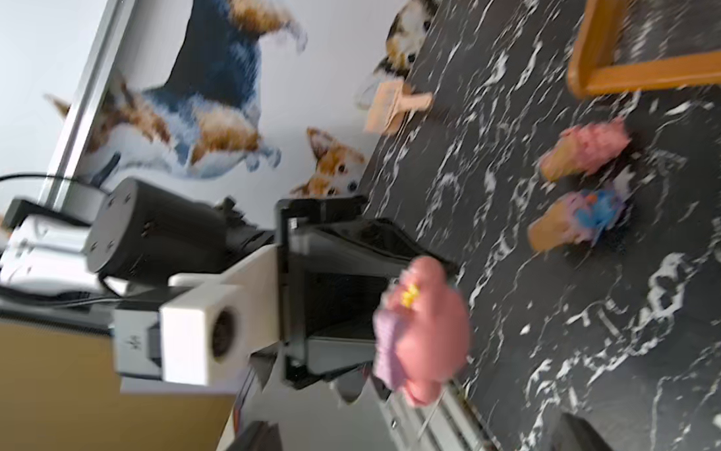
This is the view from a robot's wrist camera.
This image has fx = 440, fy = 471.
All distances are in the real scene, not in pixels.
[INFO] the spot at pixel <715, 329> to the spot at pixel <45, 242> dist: 55.3 cm
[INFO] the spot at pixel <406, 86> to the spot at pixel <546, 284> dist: 41.7 cm
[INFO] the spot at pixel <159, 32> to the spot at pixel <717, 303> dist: 73.3 cm
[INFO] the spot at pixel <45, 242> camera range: 46.1 cm
